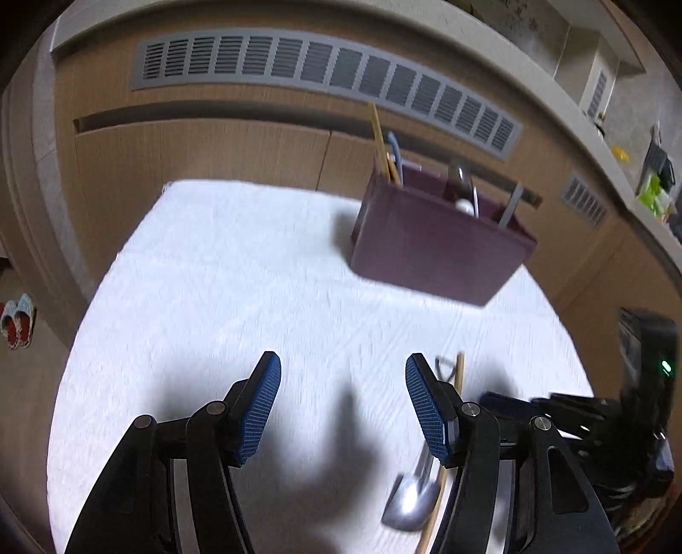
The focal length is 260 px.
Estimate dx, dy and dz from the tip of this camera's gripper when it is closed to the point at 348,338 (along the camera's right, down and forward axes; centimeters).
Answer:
(0.6, 0.6, 7.9)

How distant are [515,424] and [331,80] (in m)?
0.37

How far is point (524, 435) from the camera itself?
2.45 inches

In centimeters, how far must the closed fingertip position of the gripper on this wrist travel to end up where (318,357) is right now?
6.4

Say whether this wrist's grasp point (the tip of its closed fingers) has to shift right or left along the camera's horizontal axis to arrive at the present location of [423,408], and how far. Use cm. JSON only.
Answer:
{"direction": "right", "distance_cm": 3.2}

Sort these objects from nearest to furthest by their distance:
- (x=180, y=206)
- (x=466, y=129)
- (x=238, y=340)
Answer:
(x=238, y=340) → (x=180, y=206) → (x=466, y=129)

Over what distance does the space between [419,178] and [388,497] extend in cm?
28.8

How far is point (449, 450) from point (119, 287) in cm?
25.9

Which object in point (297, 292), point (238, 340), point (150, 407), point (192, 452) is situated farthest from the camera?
point (297, 292)

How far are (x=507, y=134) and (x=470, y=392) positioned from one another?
391 mm

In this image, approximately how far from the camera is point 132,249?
203 mm

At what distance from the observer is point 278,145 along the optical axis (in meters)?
0.31

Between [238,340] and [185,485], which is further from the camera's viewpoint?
[238,340]

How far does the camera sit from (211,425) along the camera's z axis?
6.5 centimetres

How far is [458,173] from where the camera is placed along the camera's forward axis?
0.25 meters

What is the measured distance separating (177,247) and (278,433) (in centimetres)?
19.7

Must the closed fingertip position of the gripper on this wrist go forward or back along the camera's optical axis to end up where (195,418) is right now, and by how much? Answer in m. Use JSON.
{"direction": "back", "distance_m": 0.064}

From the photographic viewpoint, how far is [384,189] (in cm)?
19.9

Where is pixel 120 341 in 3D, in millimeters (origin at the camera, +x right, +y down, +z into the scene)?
(-167, 41, 144)

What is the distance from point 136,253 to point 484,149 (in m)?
0.49

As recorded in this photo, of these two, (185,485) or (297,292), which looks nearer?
(185,485)

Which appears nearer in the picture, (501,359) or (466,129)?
(501,359)

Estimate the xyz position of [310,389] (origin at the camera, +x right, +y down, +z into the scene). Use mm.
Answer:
(-22, 70, 171)

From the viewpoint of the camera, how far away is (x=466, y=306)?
28.1 centimetres

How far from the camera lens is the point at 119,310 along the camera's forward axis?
0.521ft

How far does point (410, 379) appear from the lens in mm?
111

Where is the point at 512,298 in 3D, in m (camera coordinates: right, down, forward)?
(0.250, 0.015, 0.325)
